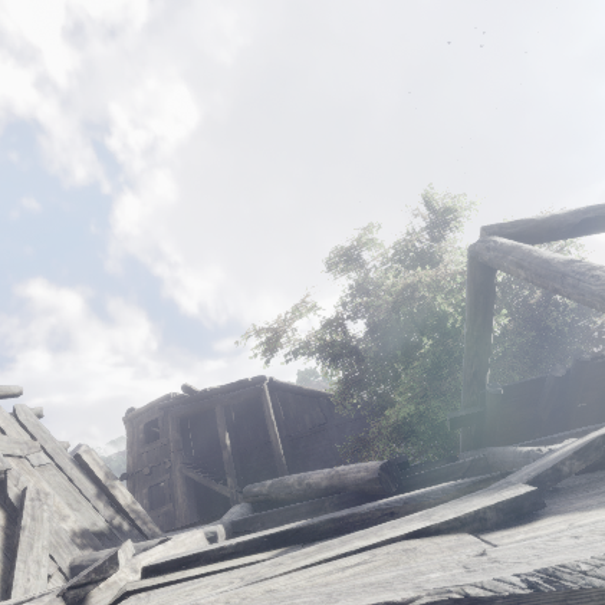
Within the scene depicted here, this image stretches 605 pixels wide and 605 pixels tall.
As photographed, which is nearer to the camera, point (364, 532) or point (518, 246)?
point (364, 532)

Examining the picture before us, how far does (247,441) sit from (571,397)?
59.0 ft

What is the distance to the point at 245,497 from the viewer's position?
419 inches

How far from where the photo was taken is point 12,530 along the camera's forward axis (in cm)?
592

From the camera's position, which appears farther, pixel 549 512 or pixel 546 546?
pixel 549 512

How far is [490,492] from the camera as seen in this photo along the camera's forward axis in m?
2.81

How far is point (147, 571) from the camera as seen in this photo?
3685 mm

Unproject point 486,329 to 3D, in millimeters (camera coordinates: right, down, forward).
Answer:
(3101, 436, 7656)

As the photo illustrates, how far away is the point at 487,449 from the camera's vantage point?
27.2 feet

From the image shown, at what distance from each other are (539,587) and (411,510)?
8.07 ft

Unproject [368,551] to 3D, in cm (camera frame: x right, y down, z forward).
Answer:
(35, 128, 252)

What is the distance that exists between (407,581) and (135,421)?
23.7 m

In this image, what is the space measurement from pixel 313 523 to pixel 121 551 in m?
1.38

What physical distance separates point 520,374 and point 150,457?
1735 cm

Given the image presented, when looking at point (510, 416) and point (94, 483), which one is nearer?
point (94, 483)

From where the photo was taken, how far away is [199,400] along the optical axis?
23695mm

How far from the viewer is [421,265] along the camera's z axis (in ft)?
49.2

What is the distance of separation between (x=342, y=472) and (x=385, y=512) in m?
4.15

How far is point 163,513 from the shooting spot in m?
21.3

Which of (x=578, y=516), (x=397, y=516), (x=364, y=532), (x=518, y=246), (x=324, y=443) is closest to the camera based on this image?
(x=578, y=516)

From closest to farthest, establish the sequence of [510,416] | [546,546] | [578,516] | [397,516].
[546,546], [578,516], [397,516], [510,416]

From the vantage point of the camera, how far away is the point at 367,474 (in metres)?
7.18

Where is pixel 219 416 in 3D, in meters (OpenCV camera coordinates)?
(-3.87, 5.26, 22.61)
